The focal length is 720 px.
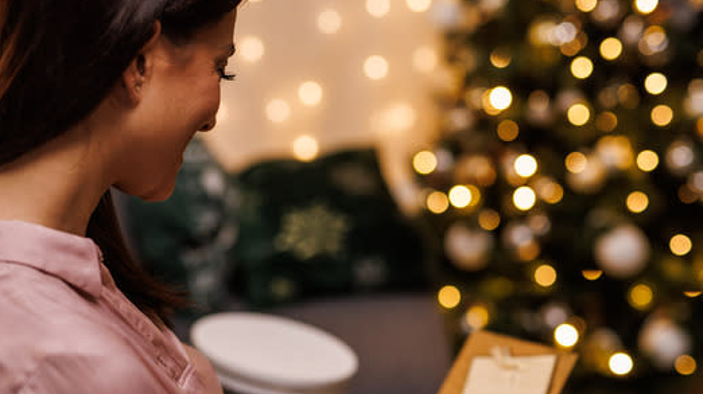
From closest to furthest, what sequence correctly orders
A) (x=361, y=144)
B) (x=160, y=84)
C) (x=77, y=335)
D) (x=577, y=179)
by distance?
1. (x=77, y=335)
2. (x=160, y=84)
3. (x=577, y=179)
4. (x=361, y=144)

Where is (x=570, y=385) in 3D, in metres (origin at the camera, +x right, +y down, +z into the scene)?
(0.62, 0.53, 2.00)

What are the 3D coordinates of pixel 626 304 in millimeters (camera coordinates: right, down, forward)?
(775, 303, 1991)

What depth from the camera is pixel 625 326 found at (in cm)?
198

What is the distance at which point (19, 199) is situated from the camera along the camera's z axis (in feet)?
1.87

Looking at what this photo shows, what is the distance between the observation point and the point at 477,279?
2.22 meters

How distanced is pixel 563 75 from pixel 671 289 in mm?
626

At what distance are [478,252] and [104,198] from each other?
1404 mm

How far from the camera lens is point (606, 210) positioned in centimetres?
179

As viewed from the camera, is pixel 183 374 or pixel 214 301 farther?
pixel 214 301

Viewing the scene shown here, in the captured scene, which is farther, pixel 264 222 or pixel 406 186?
pixel 406 186

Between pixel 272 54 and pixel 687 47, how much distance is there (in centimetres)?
125

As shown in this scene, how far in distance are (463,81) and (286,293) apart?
2.73 feet

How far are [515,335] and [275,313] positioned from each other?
0.65 m

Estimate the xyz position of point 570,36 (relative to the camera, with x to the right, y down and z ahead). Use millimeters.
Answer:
(577, -422, 1892)

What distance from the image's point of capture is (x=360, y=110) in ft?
8.30

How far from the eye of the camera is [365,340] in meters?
1.75

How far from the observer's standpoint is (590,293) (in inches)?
78.7

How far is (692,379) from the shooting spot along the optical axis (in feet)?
6.12

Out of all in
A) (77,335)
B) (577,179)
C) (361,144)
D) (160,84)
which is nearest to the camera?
(77,335)

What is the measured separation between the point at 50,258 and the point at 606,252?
143 cm

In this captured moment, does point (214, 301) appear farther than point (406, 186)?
No

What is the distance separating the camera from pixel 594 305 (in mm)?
2020
